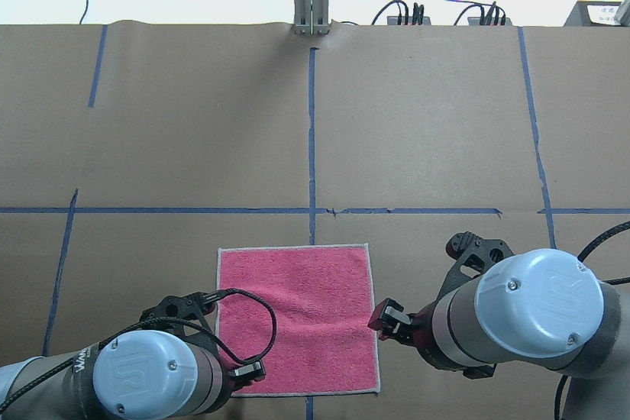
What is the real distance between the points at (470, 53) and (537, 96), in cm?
15.3
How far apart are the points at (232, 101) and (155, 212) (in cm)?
25.4
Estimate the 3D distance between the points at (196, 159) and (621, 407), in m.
0.76
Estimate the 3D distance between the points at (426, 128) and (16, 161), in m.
0.72
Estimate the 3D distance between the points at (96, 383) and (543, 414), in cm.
62.5
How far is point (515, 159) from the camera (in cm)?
93.6
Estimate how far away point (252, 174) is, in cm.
92.7
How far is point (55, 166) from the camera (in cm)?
93.0
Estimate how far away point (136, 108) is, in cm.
97.2
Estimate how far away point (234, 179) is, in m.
0.92
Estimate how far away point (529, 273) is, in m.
0.37
